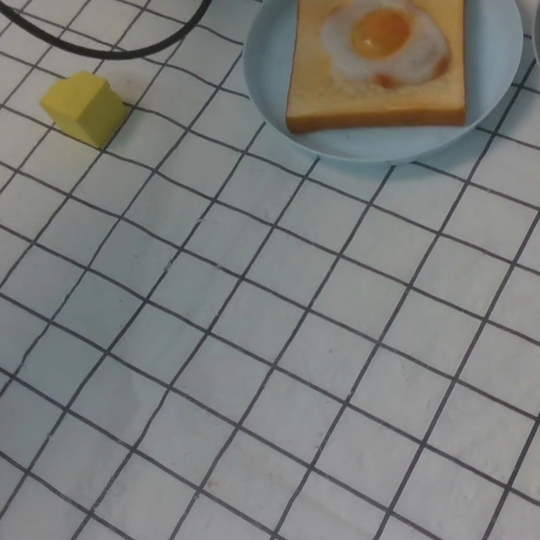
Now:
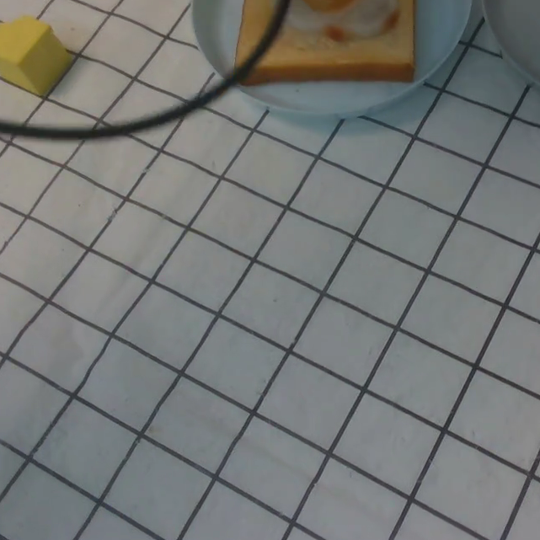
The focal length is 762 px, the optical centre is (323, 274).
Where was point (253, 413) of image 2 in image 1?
[311, 467]
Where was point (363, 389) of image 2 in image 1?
[422, 443]
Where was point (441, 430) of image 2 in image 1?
[504, 487]
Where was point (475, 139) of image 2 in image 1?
[530, 183]
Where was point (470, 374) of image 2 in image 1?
[533, 428]
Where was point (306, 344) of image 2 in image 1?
[362, 396]
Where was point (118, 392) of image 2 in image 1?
[177, 446]
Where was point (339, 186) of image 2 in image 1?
[392, 233]
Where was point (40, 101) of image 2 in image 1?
[98, 153]
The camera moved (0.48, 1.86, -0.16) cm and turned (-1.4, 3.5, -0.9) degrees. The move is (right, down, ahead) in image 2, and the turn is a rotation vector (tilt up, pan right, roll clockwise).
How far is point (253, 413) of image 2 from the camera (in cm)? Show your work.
Same point in image 1: (311, 467)
Lens distortion: small
Corrected for the turn = (311, 467) rotated by (1.4, -3.5, 0.9) degrees = (262, 447)
Parallax in y = 447 - 413 = 34 px
Pixels from centre = 447 - 274 = 173 px
Depth = (focal length * move down - pixels from centre * move ahead) / parallax = (762 * 1.86 - 173 * (-0.16)) / 34 = (1417.32 - (-27.68)) / 34 = 1445 / 34 = 42.5 cm
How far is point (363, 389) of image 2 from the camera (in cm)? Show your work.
Same point in image 1: (422, 443)
Lens distortion: small
Corrected for the turn = (422, 443) rotated by (1.4, -3.5, 0.9) degrees = (372, 424)
Parallax in y = 424 - 389 = 35 px
Pixels from centre = 424 - 274 = 150 px
Depth = (focal length * move down - pixels from centre * move ahead) / parallax = (762 * 1.86 - 150 * (-0.16)) / 35 = (1417.32 - (-24)) / 35 = 1441.32 / 35 = 41.2 cm
